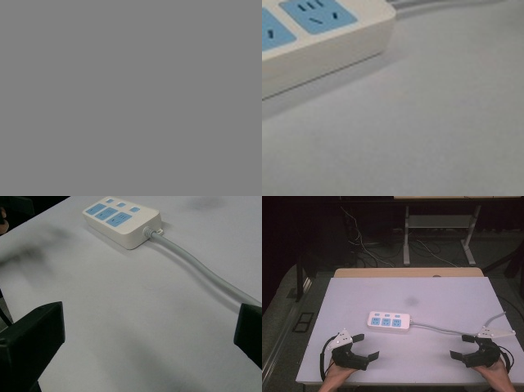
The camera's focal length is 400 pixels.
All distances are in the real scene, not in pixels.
line length the spot at <391, 178> to the spot at <455, 145> - 0.046 meters
the spot at <407, 182> depth from viewpoint - 0.193 meters
depth reading for the spot at <471, 6> - 0.344 meters
the spot at <471, 6> ↔ the spot at <488, 172> distance - 0.181 meters
nearer to lens (the spot at <486, 8> / the spot at <391, 178>) - The spot at <391, 178>
the spot at <352, 61> depth estimate - 0.242 meters
